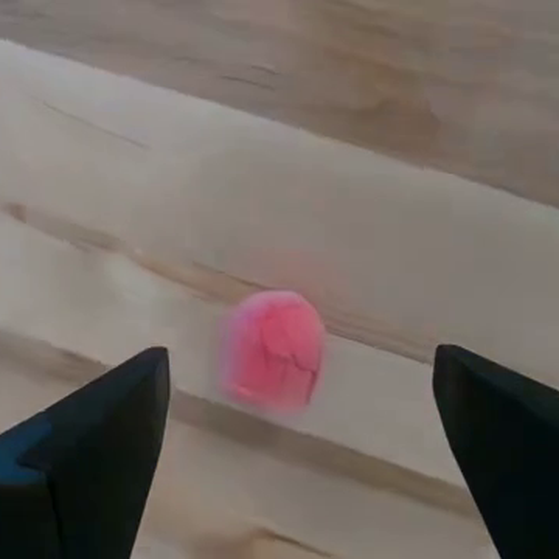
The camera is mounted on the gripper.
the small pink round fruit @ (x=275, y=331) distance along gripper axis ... 3.5 centimetres.
